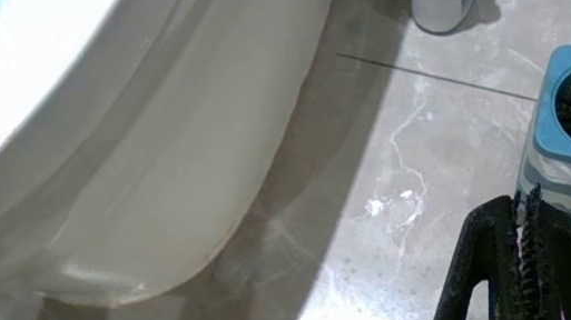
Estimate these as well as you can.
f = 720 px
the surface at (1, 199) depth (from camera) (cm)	35.7
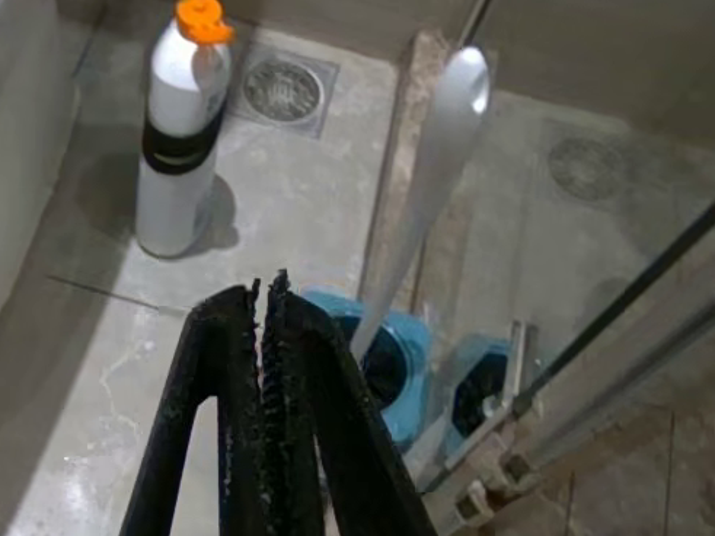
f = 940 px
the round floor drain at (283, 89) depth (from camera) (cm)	100.3
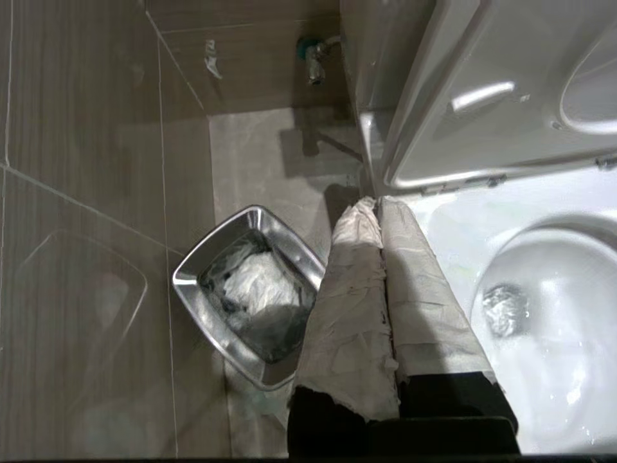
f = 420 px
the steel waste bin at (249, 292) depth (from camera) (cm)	67.1
